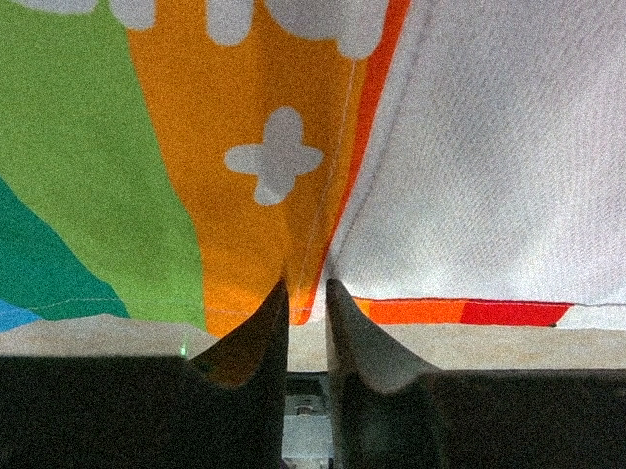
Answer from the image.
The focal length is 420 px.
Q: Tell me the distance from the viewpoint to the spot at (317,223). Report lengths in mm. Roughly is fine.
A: About 135 mm from the camera.
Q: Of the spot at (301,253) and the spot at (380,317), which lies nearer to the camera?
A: The spot at (301,253) is closer to the camera.
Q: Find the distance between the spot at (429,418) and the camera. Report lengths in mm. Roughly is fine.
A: I'd say 40 mm.
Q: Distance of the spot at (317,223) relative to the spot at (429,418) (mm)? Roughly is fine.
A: Around 98 mm, point to point.
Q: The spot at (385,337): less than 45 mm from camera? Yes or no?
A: no
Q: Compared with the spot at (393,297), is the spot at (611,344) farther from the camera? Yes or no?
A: yes
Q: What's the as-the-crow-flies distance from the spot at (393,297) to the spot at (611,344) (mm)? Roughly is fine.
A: Around 133 mm.
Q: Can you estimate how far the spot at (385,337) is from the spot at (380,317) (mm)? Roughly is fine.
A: Just about 89 mm.
